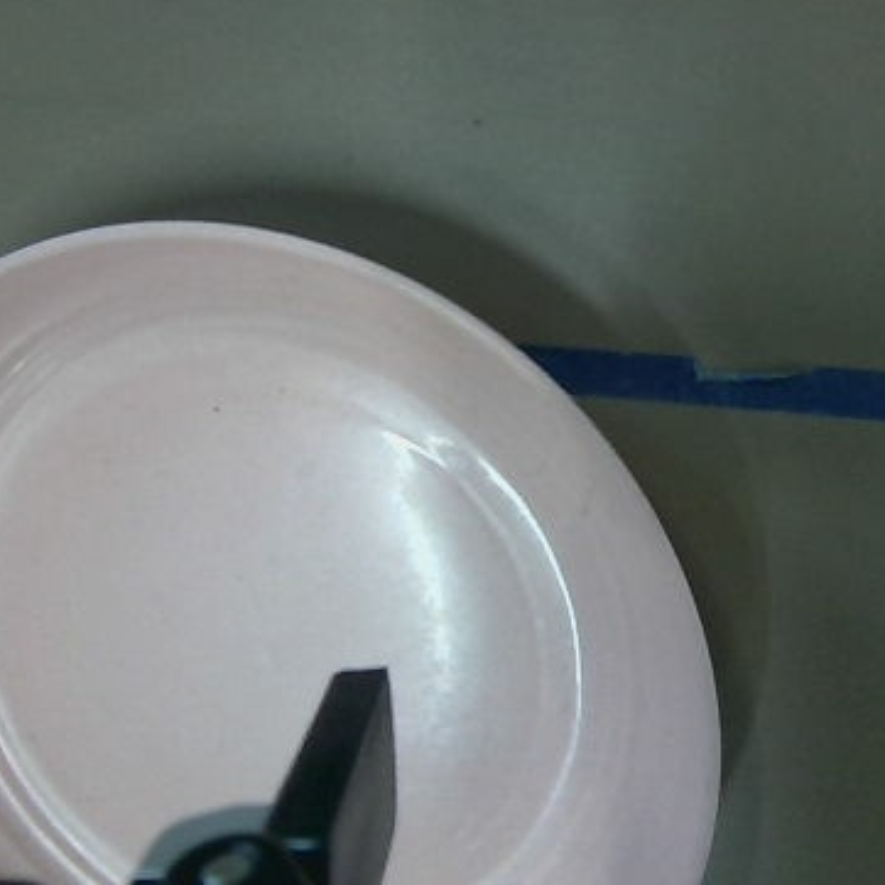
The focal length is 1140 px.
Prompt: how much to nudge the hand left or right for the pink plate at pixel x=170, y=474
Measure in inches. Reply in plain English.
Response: I need to move sideways to line up with the pink plate at pixel x=170, y=474, and the move is 4.1 inches to the left.

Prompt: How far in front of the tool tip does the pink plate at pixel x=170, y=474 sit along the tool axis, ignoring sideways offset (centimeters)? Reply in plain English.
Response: To be level with the pink plate at pixel x=170, y=474, the gripper must still advance 8.9 centimeters.

